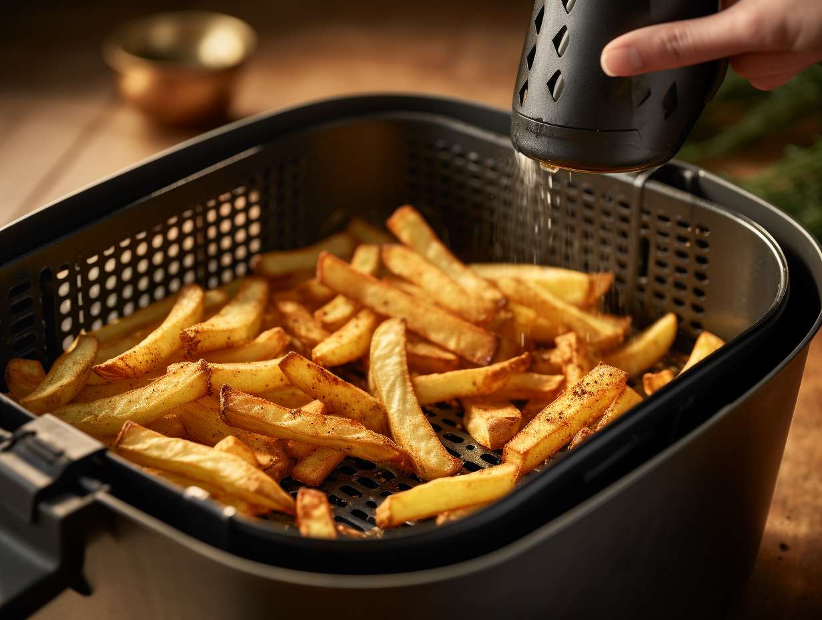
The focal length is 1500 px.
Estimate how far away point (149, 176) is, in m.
0.61
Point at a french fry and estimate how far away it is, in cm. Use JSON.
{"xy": [307, 428], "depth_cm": 51.8}
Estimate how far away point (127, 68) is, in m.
0.87
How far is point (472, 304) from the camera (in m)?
0.60
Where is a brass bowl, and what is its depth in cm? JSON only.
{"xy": [180, 63], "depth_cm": 93.5}
